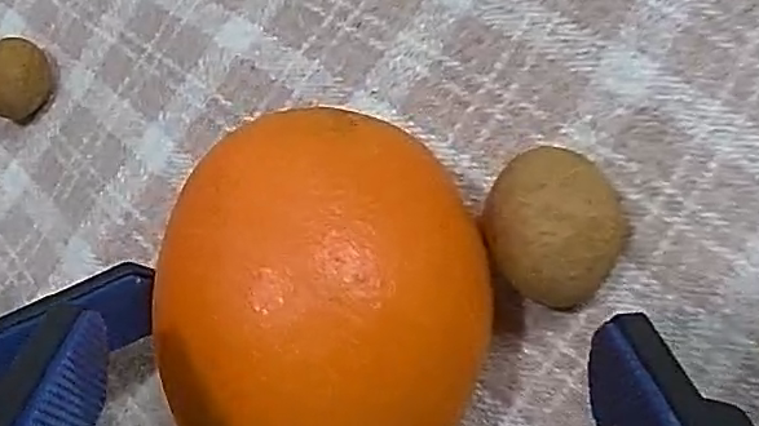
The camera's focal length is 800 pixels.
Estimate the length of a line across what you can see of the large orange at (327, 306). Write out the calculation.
Actual size ≈ 6.1 cm
Endpoints: (152, 296), (495, 316)
Size in the image = √((495 − 152)² + (316 − 296)²) = 344 px
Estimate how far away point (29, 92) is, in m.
0.241
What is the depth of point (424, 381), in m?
0.126
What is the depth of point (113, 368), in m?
0.200
